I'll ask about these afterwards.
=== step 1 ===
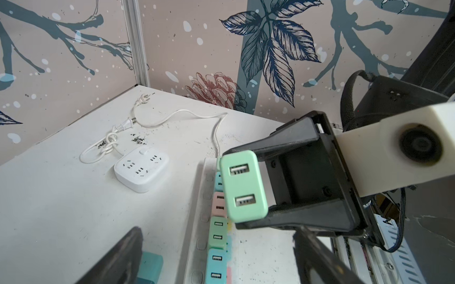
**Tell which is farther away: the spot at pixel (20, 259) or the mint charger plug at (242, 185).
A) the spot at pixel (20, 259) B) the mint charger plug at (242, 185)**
A

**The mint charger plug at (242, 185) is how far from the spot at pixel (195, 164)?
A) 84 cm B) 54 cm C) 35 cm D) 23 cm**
C

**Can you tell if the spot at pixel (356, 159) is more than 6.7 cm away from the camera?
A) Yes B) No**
A

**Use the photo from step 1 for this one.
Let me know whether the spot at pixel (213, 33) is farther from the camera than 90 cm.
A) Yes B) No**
B

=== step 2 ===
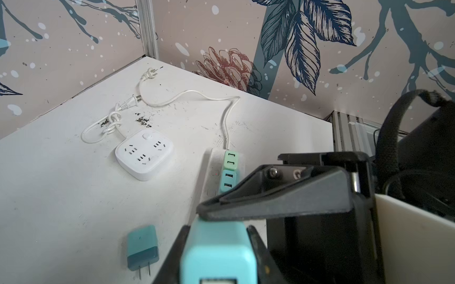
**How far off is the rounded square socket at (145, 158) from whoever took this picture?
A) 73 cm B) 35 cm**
B

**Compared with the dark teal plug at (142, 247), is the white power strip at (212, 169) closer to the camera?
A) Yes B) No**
B

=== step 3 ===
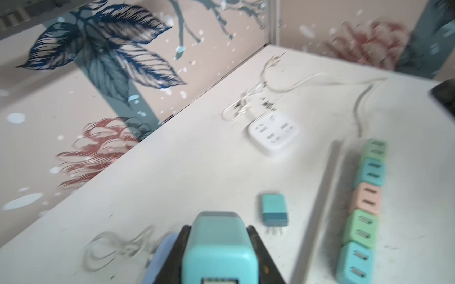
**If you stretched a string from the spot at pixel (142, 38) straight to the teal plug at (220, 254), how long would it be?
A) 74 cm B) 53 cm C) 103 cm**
B

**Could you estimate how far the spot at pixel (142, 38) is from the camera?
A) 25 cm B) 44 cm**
B

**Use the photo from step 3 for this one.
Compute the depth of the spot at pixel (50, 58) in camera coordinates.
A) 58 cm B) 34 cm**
B

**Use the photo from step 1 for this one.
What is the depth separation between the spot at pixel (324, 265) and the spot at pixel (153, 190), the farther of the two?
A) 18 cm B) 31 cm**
B

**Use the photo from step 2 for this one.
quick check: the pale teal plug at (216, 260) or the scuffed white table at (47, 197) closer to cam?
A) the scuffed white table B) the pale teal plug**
B

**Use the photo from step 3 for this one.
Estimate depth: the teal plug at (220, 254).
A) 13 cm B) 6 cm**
B

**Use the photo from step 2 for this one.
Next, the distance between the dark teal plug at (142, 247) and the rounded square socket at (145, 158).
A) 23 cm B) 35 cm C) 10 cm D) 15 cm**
D

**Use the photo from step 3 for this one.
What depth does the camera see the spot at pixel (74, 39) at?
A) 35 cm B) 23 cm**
A

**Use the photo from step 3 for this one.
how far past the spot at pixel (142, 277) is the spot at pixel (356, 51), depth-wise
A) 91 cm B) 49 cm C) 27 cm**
C

